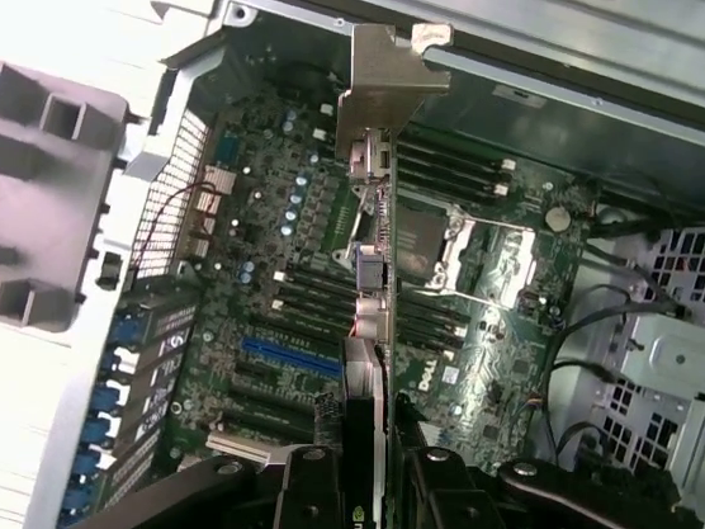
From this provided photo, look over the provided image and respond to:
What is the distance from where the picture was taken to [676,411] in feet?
1.118

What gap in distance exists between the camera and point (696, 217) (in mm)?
391

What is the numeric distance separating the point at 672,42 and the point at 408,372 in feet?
1.173

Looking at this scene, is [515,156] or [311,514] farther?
[515,156]

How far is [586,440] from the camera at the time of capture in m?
0.415

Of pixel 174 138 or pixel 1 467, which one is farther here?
pixel 1 467

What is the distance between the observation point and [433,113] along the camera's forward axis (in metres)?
0.368

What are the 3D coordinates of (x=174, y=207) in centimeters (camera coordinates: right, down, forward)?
(-12.1, -3.9, 33.5)

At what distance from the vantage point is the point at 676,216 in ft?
1.314

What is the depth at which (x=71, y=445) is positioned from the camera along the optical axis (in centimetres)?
25.5

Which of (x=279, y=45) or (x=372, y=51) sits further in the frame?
(x=279, y=45)

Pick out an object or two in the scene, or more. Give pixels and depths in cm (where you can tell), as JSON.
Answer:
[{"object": "motherboard", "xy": [266, 234], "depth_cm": 40.2}, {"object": "graphics card", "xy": [368, 273]}]

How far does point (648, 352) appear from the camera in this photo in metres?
0.327

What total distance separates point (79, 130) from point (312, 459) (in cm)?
36.4

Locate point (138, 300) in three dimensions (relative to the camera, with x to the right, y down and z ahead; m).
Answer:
(-0.130, 0.022, 0.301)

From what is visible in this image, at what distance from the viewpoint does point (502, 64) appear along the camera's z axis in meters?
0.252

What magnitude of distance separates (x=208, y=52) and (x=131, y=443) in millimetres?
254

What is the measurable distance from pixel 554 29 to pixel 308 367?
1.148ft
